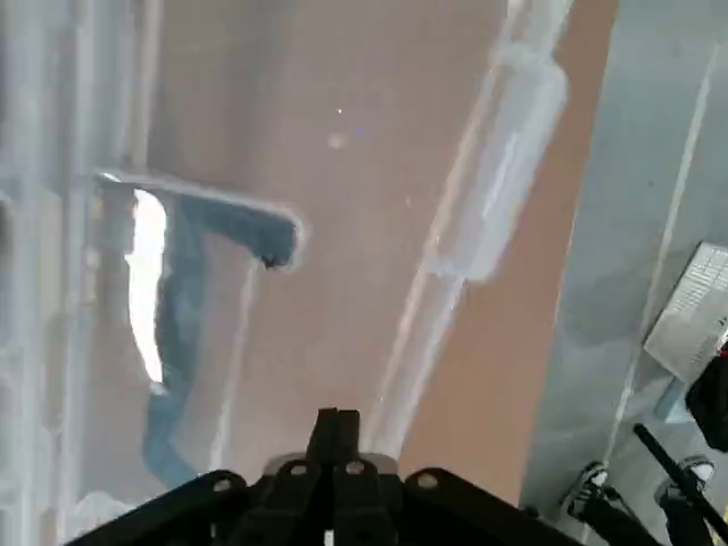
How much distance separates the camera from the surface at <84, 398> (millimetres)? 237 millimetres
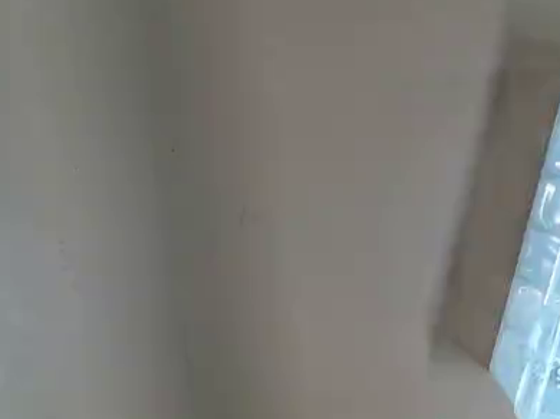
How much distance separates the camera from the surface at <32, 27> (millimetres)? 574 millimetres
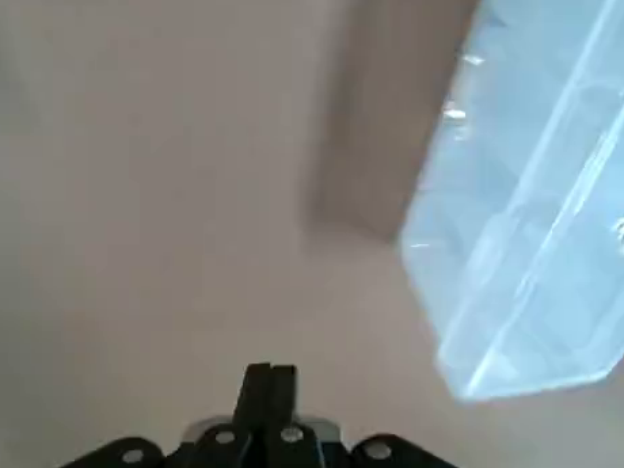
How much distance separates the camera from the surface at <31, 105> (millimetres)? 262 millimetres
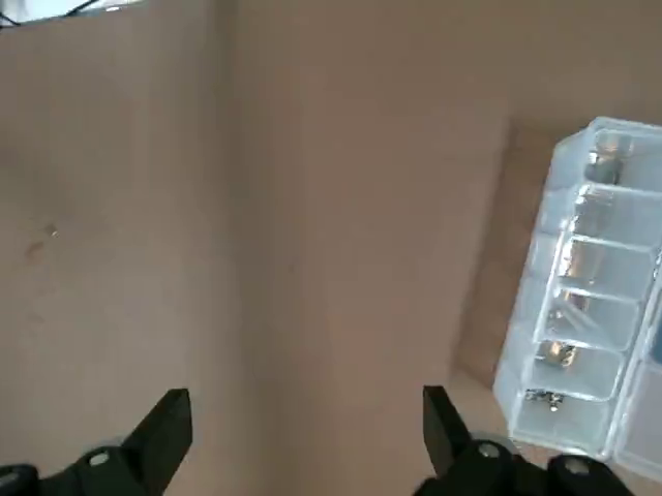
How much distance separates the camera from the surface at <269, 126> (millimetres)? 535 millimetres
